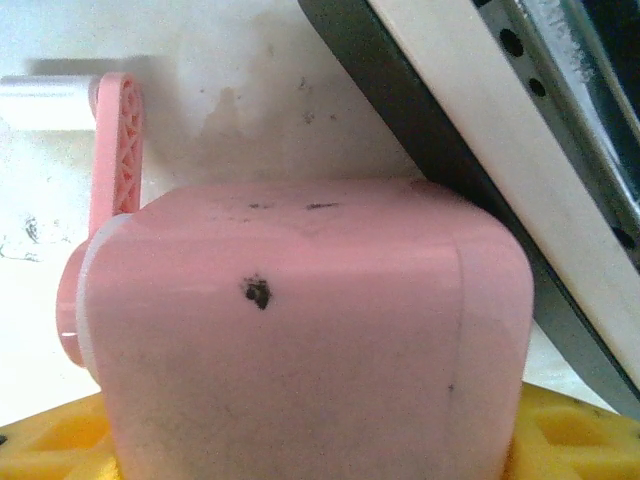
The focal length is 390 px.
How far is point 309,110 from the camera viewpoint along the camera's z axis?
9.3 cm

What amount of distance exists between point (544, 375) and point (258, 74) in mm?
121

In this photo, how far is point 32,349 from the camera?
4.43 inches

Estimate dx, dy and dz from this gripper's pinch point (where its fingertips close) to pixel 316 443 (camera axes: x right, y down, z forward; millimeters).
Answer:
(-1, -8, -39)

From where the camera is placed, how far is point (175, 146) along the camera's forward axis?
3.74 inches

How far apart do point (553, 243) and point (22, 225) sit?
0.396 ft

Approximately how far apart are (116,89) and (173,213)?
0.037m

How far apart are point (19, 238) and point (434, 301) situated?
4.19 inches

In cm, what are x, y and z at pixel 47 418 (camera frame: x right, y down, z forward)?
(-4.8, 3.1, 6.9)

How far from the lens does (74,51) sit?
0.286 feet

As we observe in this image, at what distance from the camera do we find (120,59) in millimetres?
88

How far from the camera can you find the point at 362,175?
99 millimetres

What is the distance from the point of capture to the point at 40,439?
2.49 inches

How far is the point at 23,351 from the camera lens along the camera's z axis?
113 millimetres

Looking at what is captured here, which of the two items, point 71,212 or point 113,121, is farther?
point 71,212

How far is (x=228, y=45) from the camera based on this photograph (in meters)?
0.088

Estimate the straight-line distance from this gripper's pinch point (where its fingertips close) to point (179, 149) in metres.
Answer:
0.068

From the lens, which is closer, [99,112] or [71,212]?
[99,112]

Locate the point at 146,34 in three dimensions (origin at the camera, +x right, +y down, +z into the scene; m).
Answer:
(-0.039, -0.047, 0.087)

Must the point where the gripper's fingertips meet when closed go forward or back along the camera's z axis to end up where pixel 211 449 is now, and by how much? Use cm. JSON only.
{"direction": "back", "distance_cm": 3.8}

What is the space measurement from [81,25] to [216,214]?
6.2cm

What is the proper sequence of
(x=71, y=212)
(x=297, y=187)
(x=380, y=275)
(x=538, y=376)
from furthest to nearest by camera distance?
(x=538, y=376), (x=71, y=212), (x=297, y=187), (x=380, y=275)

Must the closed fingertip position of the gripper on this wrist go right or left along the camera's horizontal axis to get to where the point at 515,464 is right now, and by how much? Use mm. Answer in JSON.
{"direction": "right", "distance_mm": 28}

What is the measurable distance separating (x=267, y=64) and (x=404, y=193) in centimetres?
4.6

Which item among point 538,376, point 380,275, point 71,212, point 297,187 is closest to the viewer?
point 380,275

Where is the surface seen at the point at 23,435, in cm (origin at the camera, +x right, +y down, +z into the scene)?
(-4.9, 3.2, 6.4)

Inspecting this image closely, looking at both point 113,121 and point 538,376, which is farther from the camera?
point 538,376
